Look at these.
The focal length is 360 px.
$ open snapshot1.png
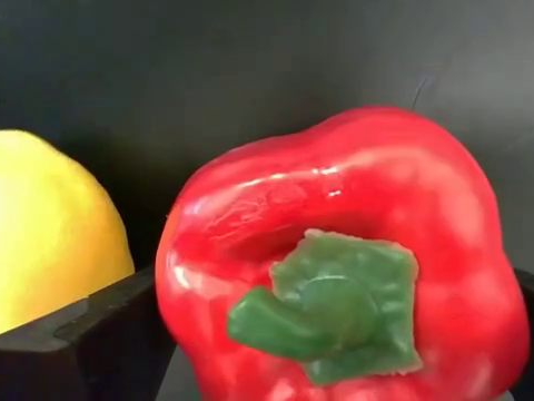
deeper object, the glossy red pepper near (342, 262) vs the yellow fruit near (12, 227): yellow fruit
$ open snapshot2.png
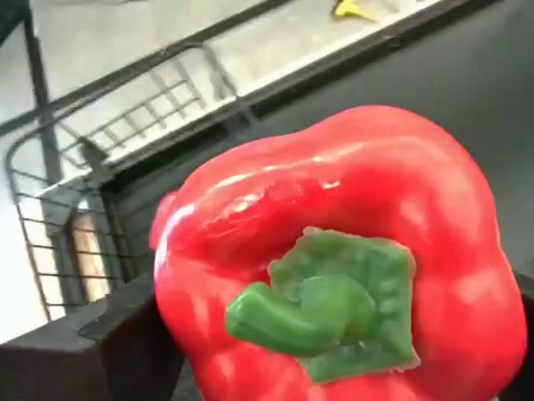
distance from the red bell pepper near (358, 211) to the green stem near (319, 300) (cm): 2
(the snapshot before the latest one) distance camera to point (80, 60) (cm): 13
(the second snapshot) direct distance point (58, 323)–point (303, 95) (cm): 43
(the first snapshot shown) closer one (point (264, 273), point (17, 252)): point (264, 273)
